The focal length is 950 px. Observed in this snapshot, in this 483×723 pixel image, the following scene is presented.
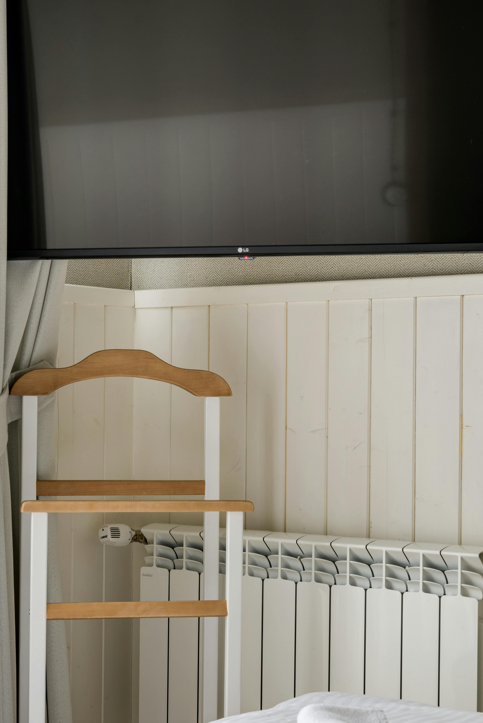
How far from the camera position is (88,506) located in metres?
1.95

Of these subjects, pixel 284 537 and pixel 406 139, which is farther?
pixel 284 537

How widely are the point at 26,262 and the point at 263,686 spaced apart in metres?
1.15

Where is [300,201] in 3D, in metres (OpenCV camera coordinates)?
(0.12, -0.34, 2.01)

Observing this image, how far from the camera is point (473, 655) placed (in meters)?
2.01

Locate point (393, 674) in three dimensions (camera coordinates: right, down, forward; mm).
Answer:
(340, 699, 2108)

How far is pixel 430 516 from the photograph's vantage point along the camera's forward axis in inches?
87.3

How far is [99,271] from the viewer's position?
2660 mm

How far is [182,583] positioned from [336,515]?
1.42ft

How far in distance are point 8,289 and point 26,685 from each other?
862 millimetres

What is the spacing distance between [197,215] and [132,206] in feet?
0.49

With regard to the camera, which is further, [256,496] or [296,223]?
[256,496]

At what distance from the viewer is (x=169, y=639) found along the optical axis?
2433mm

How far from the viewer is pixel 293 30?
1987 millimetres

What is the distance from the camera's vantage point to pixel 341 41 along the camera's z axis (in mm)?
1965

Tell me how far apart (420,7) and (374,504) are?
1118 mm

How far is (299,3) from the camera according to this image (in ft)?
6.51

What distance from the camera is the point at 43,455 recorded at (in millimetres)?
2175

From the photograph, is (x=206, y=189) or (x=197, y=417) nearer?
(x=206, y=189)

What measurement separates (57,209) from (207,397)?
21.1 inches

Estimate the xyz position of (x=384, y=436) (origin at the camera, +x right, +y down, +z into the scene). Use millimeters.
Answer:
(342, 179, 2277)
